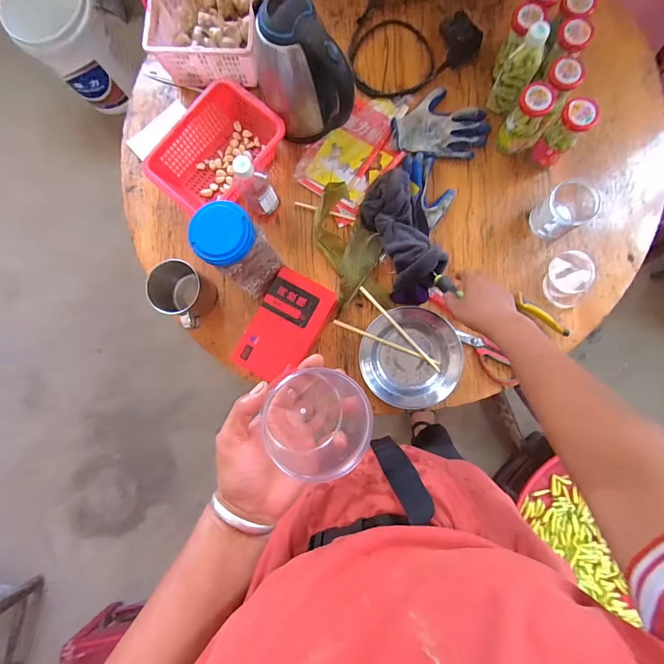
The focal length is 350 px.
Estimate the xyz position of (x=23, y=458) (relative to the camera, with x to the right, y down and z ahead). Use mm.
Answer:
(-1226, 501, 1396)

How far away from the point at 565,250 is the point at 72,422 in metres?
1.749

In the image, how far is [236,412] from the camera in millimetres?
306

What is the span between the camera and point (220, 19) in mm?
757

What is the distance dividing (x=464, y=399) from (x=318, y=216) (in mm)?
458

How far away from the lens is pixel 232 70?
72.7 centimetres

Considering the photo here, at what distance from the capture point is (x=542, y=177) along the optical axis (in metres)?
0.701

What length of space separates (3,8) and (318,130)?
130.2cm

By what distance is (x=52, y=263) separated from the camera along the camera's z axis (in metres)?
1.394

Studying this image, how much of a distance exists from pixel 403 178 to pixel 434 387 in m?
0.402

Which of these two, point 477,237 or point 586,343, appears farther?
point 586,343

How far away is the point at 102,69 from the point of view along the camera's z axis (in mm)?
1309

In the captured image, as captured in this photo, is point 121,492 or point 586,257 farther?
point 121,492

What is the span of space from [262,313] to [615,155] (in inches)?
29.50

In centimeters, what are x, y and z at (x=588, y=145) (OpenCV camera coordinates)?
(51.4, -37.3, 70.4)

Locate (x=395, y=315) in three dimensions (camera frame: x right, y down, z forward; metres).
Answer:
(0.130, -0.034, 0.718)

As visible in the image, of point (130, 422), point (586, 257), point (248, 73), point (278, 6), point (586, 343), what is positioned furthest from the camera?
point (130, 422)

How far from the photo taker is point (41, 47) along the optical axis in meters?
1.199

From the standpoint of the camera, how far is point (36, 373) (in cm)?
144.6

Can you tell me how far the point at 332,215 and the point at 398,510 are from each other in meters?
0.573

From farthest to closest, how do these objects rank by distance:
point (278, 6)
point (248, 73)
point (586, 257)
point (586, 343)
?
point (586, 343) → point (248, 73) → point (586, 257) → point (278, 6)

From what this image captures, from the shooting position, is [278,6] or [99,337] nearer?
[278,6]

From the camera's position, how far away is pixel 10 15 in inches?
45.20
